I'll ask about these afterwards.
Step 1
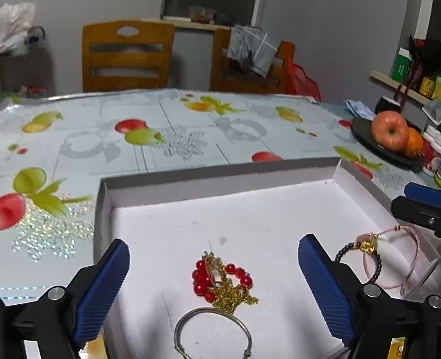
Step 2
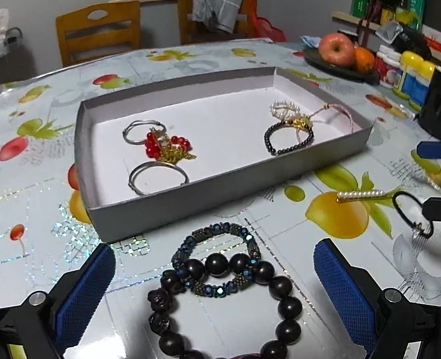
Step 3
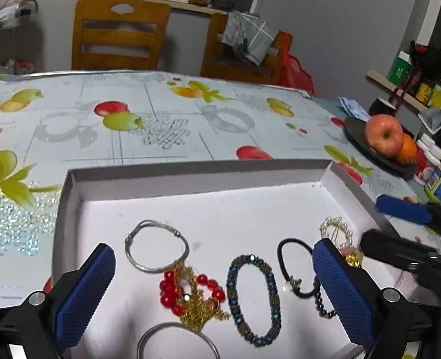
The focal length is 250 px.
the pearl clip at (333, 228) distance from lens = 25.5 centimeters
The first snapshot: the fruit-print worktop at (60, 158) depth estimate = 27.2 centimeters
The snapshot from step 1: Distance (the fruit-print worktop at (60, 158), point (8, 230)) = 12.6 centimeters
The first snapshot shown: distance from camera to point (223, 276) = 18.0 centimeters
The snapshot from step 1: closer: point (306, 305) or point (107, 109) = point (306, 305)
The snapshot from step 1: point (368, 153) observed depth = 45.0 centimeters
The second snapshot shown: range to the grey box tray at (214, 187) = 17.7 centimeters
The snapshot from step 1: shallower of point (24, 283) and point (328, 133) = point (24, 283)
